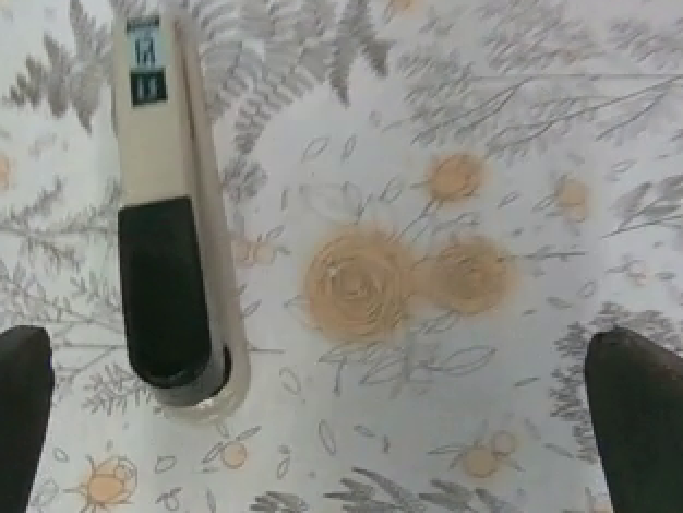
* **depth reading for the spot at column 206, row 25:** 0.384m
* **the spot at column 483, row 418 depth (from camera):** 0.345m
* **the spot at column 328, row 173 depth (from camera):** 0.368m
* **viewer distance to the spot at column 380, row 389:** 0.349m
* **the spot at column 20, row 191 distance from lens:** 0.372m
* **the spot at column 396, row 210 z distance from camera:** 0.363m
